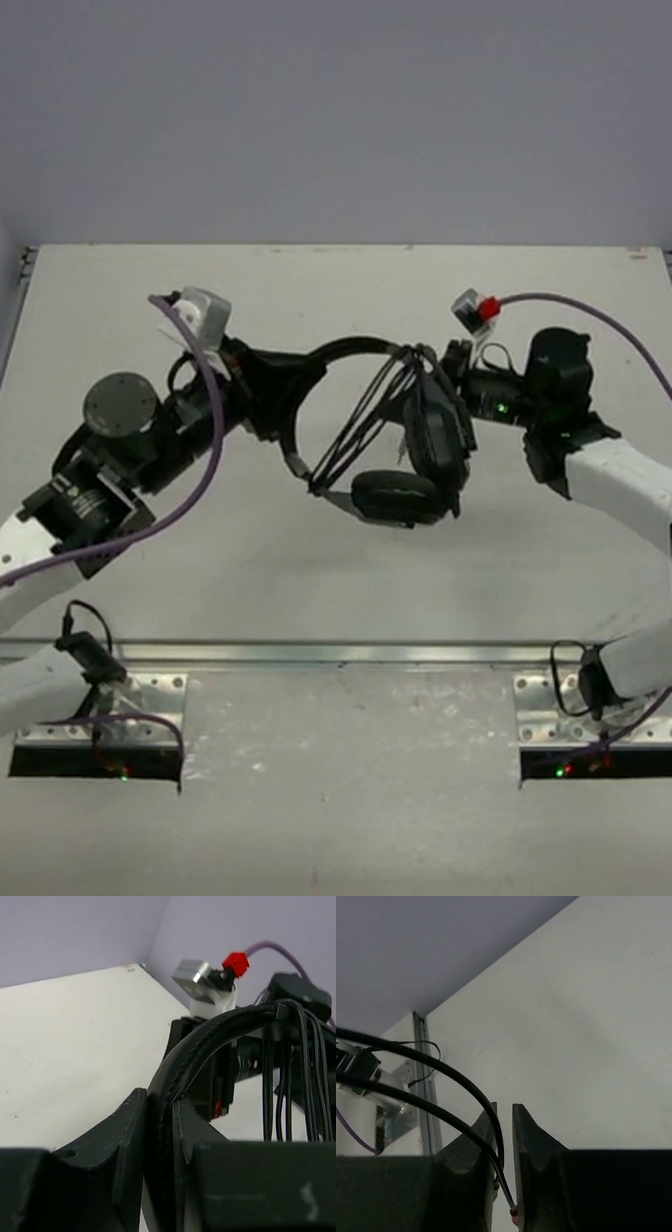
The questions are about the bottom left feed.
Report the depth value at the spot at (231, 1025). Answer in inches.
around 5.9 in
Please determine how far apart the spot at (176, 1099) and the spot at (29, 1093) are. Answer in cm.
around 46.8 cm
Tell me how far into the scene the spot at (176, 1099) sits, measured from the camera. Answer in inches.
around 4.9 in
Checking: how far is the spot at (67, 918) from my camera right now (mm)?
around 663 mm
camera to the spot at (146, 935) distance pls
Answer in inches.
around 35.0 in
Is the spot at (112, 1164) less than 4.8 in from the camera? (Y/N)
Y
